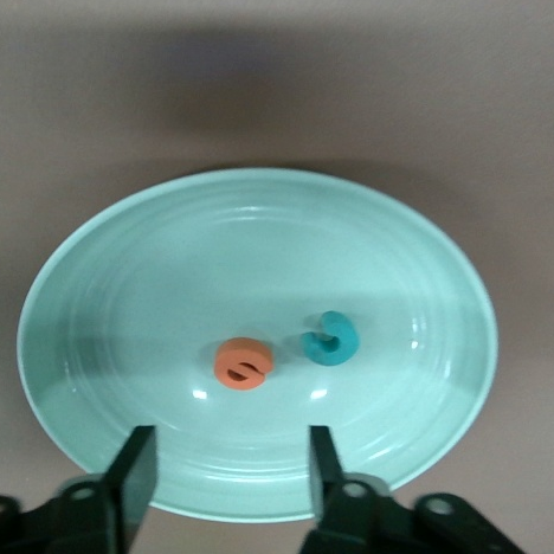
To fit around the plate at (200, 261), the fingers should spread 18.9 centimeters.
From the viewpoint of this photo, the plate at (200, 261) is 18.1 centimeters away.
